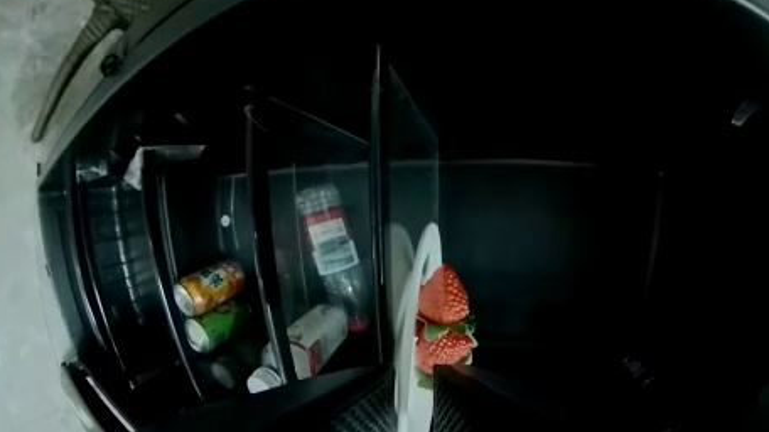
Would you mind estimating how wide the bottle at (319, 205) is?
About 0.064 meters.
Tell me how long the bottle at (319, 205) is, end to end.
About 0.233 meters.
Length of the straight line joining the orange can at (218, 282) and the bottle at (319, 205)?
About 0.218 meters.
